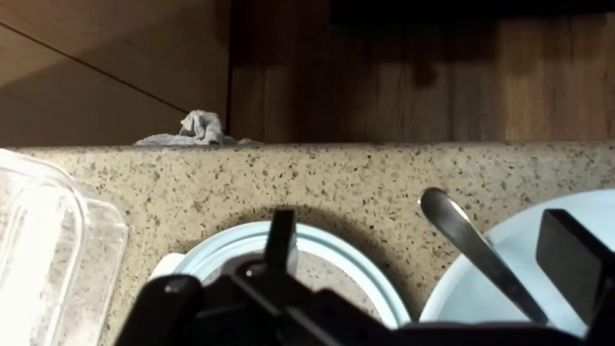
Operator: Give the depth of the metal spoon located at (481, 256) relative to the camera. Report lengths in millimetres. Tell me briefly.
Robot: Maybe 192 millimeters.
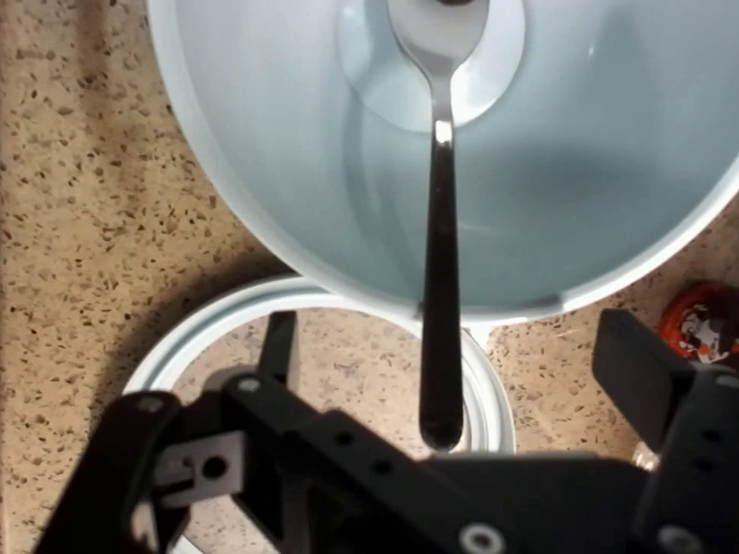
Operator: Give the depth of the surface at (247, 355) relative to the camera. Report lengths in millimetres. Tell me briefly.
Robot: Maybe 254 millimeters.
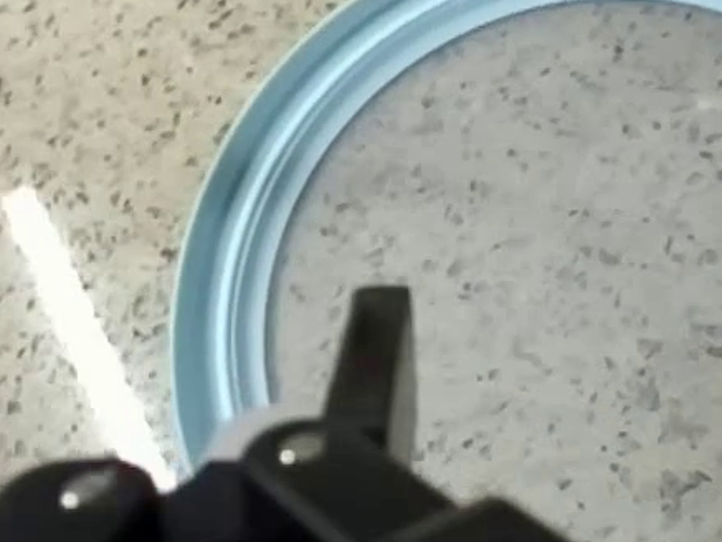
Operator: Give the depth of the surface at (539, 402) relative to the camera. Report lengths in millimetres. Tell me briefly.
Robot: Maybe 265 millimeters.
